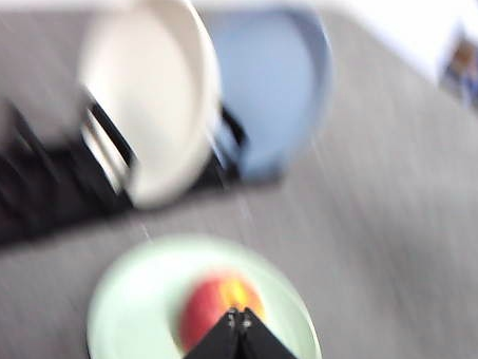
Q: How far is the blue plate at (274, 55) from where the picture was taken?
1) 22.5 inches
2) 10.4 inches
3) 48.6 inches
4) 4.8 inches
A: 1
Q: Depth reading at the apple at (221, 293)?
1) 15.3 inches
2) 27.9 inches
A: 1
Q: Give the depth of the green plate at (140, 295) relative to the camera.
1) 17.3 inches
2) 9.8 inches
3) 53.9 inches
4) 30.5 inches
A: 1
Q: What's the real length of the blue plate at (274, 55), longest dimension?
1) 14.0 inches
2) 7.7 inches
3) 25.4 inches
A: 2
